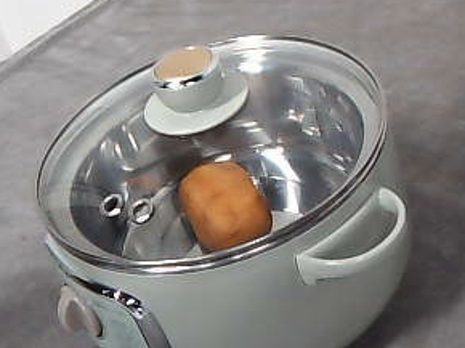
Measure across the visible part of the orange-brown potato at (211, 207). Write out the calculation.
Real span ≈ 5.5 cm
Endpoints: (187, 217), (256, 191)
Span in pixels = √((256 − 187)² + (217 − 191)²) = 74 px
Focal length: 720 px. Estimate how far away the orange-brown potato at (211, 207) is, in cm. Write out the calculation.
Depth = focal length × real span ÷ span in pixels = 720 × 5.5 ÷ 74 = 53.5 cm
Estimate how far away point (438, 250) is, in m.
0.55
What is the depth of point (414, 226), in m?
0.57
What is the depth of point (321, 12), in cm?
87.3
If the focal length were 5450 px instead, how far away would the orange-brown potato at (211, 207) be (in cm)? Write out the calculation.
Depth = focal length × real span ÷ span in pixels = 5450 × 5.5 ÷ 74 = 405.1 cm
